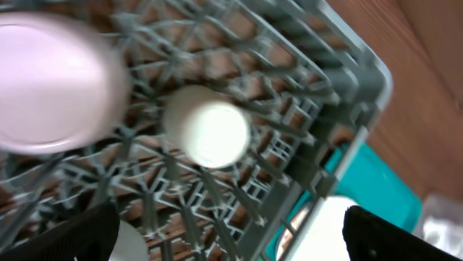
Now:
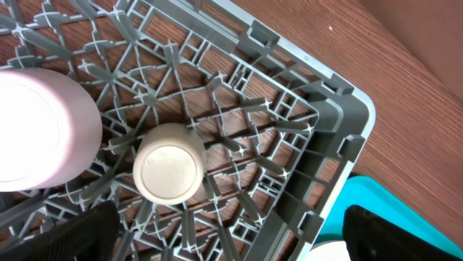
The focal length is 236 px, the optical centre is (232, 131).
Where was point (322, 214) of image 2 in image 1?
[335, 175]
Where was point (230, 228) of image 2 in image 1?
[244, 188]
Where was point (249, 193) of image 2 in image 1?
[263, 156]
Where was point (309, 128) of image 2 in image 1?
[334, 97]
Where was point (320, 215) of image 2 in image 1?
[333, 176]
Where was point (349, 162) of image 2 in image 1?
[363, 130]
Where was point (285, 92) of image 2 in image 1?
[302, 59]
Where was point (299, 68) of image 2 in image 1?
[331, 37]
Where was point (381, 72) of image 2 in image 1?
[384, 45]
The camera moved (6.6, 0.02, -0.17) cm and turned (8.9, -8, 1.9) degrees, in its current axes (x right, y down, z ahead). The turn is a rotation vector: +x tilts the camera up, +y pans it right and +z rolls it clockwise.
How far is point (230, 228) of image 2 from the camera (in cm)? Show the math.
In image 1: (244, 188)
Lens distortion: small
Corrected for the turn = (244, 188) rotated by (-8.9, 8, -1.9) degrees = (282, 229)
Shift in x = 282 − 230 = 52 px
Pixels from centre = 282 − 232 = 50 px
Depth = (focal length × move right − pixels from centre × move ahead) / shift = (236 × 6.6 − 50 × (-0.17)) / 52 = (1557.6 − (-8.5)) / 52 = 1566.1 / 52 = 30.1 cm
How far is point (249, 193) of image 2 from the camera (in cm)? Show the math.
In image 1: (263, 156)
Lens distortion: small
Corrected for the turn = (263, 156) rotated by (-8.9, 8, -1.9) degrees = (300, 194)
Shift in x = 300 − 249 = 51 px
Pixels from centre = 300 − 232 = 68 px
Depth = (focal length × move right − pixels from centre × move ahead) / shift = (236 × 6.6 − 68 × (-0.17)) / 51 = (1557.6 − (-11.56)) / 51 = 1569.16 / 51 = 30.8 cm
